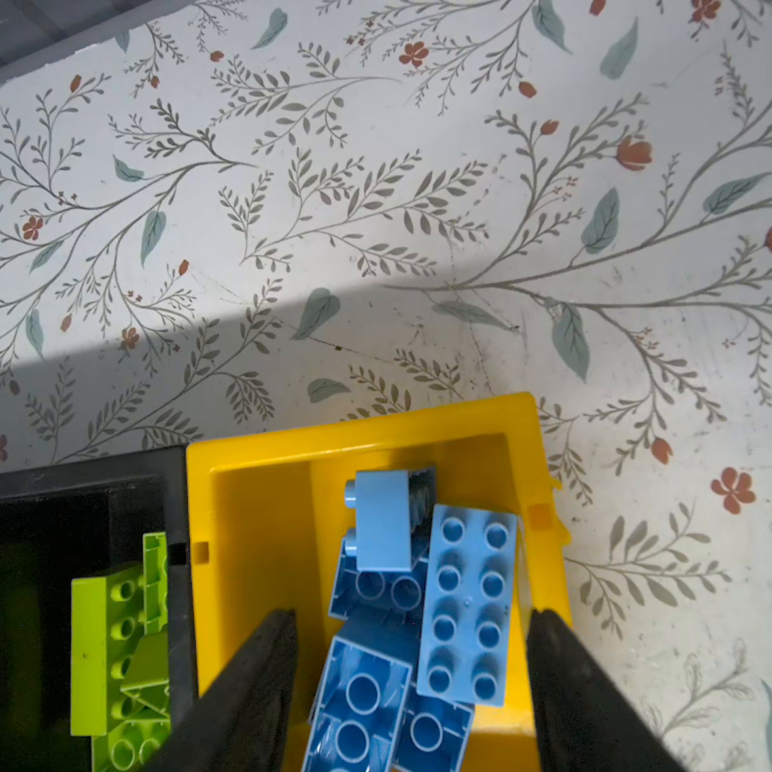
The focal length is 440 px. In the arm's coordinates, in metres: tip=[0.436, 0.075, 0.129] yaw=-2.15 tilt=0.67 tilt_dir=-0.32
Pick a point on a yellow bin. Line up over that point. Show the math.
Yellow bin: pixel (272, 519)
Spot straight below the gripper: (457, 566)
Offset right in the picture ≈ -0.077 m
Offset up in the picture ≈ 0.013 m
Picture right, in the arm's axes = (cos(yaw), sin(yaw)) = (cos(-2.15), sin(-2.15)) = (-0.547, -0.837)
Picture up, in the arm's axes = (-sin(yaw), cos(yaw)) = (0.837, -0.547)
Move = offset right × picture right + offset up × picture up = -0.077 × (-0.547, -0.837) + 0.013 × (0.837, -0.547) = (0.053, 0.057) m
Target = tip + move = (0.436, 0.075) + (0.053, 0.057) = (0.489, 0.132) m
Distance to move = √(0.053² + 0.057²) = 0.078 m
Lined up to begin with (within 0.02 m)? 0.078 ≥ 0.02, so no
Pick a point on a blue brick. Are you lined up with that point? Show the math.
Blue brick: pixel (472, 535)
Spot straight below the gripper: (457, 566)
Offset right in the picture ≈ 0.006 m
Offset up in the picture ≈ 0.010 m
Picture right, in the arm's axes = (cos(yaw), sin(yaw)) = (cos(-2.15), sin(-2.15)) = (-0.547, -0.837)
Picture up, in the arm's axes = (-sin(yaw), cos(yaw)) = (0.837, -0.547)
Move = offset right × picture right + offset up × picture up = 0.006 × (-0.547, -0.837) + 0.010 × (0.837, -0.547) = (0.005, -0.010) m
Target = tip + move = (0.436, 0.075) + (0.005, -0.010) = (0.441, 0.065) m
Distance to move = √(0.005² + (-0.010)²) = 0.011 m
Lined up (within 0.02 m)? 0.011 < 0.02, so yes
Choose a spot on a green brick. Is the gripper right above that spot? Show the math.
Green brick: pixel (106, 598)
Spot straight below the gripper: (457, 566)
Offset right in the picture ≈ -0.164 m
Offset up in the picture ≈ -0.024 m
Picture right, in the arm's axes = (cos(yaw), sin(yaw)) = (cos(-2.15), sin(-2.15)) = (-0.547, -0.837)
Picture up, in the arm's axes = (-sin(yaw), cos(yaw)) = (0.837, -0.547)
Move = offset right × picture right + offset up × picture up = -0.164 × (-0.547, -0.837) + (-0.024) × (0.837, -0.547) = (0.070, 0.150) m
Target = tip + move = (0.436, 0.075) + (0.070, 0.150) = (0.506, 0.225) m
Distance to move = √(0.070² + 0.150²) = 0.166 m
Lined up (within 0.02 m)? 0.166 ≥ 0.02, so no
